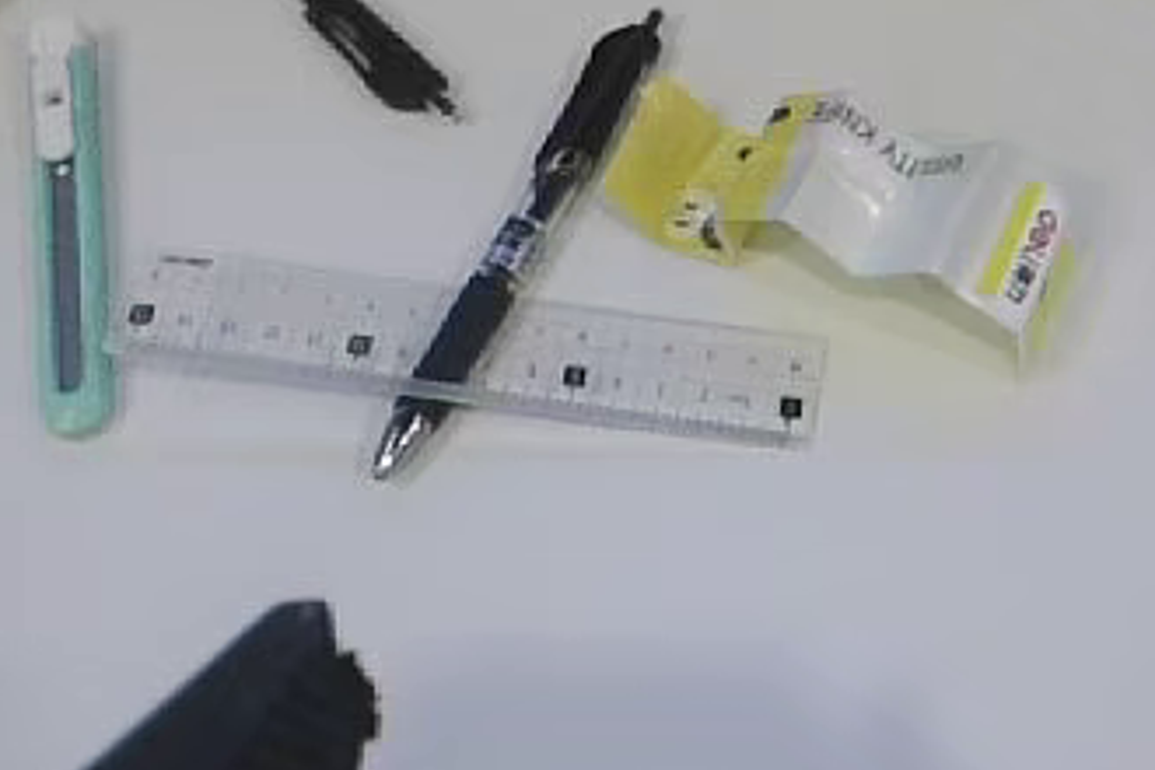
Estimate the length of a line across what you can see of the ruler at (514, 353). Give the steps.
Actual span ≈ 16.3 cm
Edge pixels: (117, 302), (822, 393)
Span in pixels = √((822 - 117)² + (393 - 302)²) = 711 px
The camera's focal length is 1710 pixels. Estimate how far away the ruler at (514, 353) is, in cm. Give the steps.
Distance = focal length × actual span / span in pixels = 1710 × 16.3 / 711 = 39.2 cm
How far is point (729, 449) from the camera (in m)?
0.389
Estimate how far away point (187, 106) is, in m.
0.456
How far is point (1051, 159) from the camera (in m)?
0.428
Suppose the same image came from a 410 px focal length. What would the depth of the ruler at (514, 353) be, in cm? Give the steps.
Distance = focal length × actual span / span in pixels = 410 × 16.3 / 711 = 9.4 cm
